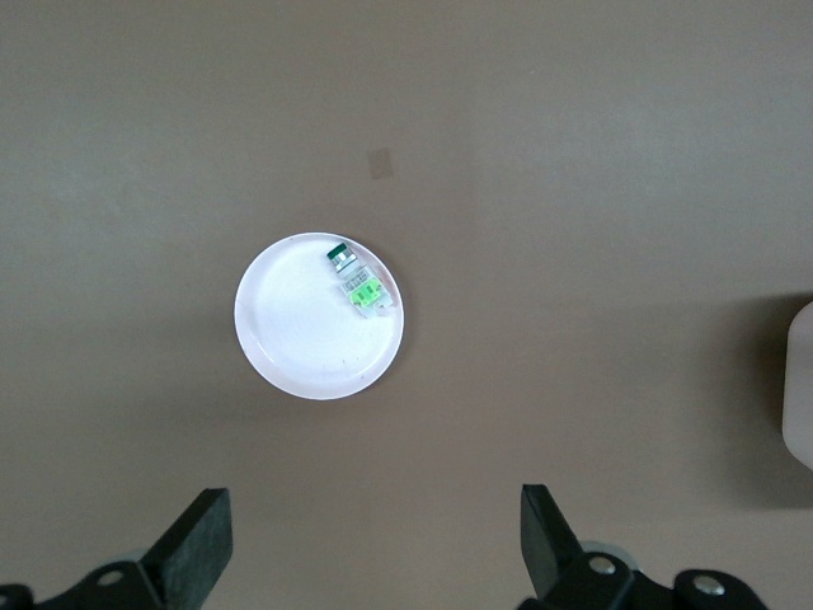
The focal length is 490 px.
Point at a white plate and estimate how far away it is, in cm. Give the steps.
Position in the image: (306, 339)
Edges: (235, 315), (403, 315)
Apparent span = 403 - 235 = 168 px
Real span ≈ 18.5 cm
Distance = focal length · real span / apparent span = 490 · 18.5 / 168 = 54.0 cm
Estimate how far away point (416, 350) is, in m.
0.561
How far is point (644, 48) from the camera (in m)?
0.503
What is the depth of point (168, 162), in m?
0.532
